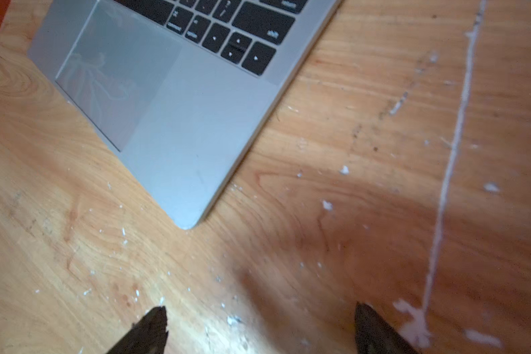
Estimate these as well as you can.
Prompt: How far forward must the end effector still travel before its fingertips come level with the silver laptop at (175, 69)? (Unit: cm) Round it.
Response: Roughly 12 cm.

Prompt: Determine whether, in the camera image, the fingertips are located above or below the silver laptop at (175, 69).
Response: In the camera image, the fingertips are below the silver laptop at (175, 69).

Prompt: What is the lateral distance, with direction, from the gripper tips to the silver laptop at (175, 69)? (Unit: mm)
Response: Something like 63 mm to the left.

